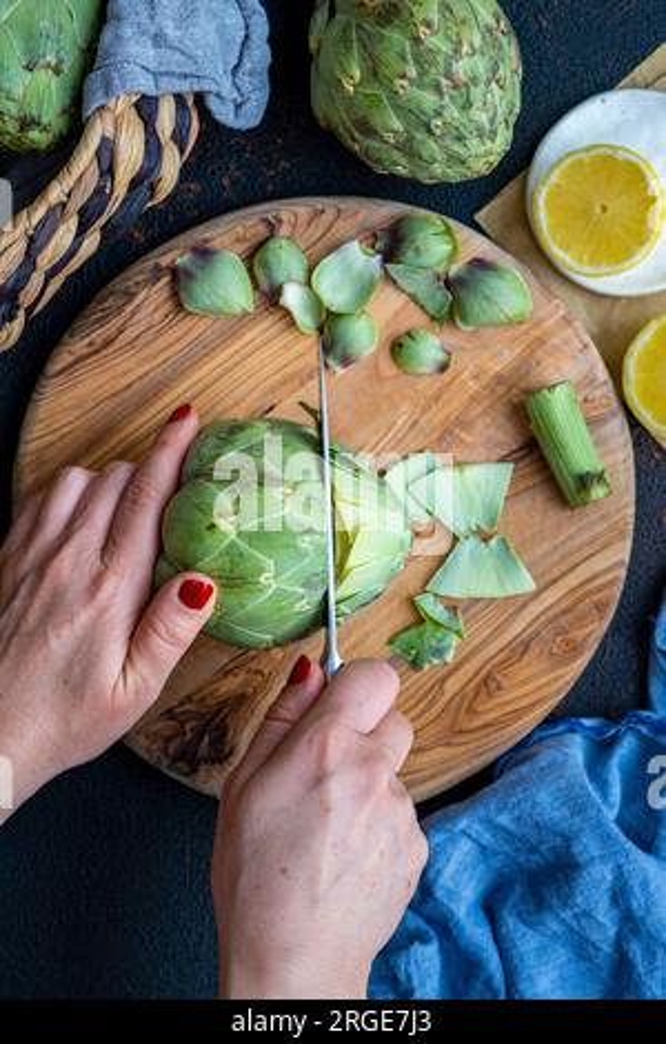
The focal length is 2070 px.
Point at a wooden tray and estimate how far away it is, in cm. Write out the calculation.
Location: (367, 416)
Opposite edges: (101, 296), (589, 656)
Apparent size = sqrt((589 - 101)^2 + (656 - 296)^2) = 606 px
True size ≈ 30.2 cm
Depth = focal length * true size / apparent size = 2070 * 30.2 / 606 = 103.2 cm
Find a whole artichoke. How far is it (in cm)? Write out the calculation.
Location: (278, 529)
Opposite edges: (176, 494), (398, 571)
Apparent size = sqrt((398 - 176)^2 + (571 - 494)^2) = 235 px
True size ≈ 10.8 cm
Depth = focal length * true size / apparent size = 2070 * 10.8 / 235 = 95.1 cm
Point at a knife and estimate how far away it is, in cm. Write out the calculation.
Location: (329, 523)
Opposite edges: (320, 340), (329, 678)
Apparent size = sqrt((329 - 320)^2 + (678 - 340)^2) = 338 px
True size ≈ 15.2 cm
Depth = focal length * true size / apparent size = 2070 * 15.2 / 338 = 93.1 cm
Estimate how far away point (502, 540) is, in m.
1.020
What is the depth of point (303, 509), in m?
0.940
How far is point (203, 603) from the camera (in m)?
0.939
